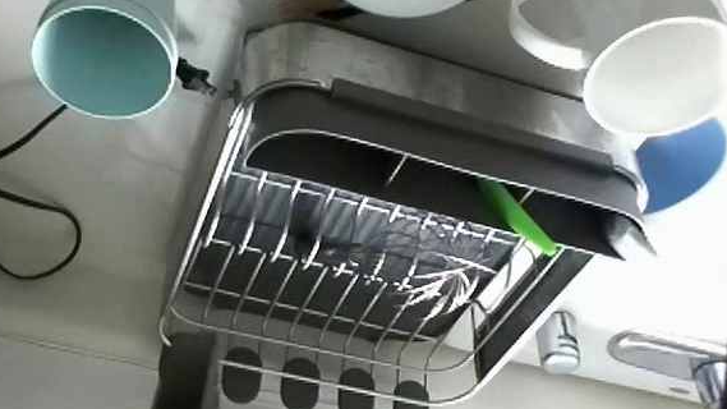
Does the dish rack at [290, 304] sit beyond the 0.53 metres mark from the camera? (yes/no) yes
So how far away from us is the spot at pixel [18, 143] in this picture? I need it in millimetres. 773 millimetres
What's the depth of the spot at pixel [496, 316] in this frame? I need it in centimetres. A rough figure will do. 89 centimetres
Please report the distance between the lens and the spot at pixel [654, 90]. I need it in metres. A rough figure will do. 0.61 metres
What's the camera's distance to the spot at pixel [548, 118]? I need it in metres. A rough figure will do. 0.69 metres
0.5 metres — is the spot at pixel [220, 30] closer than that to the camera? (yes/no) no
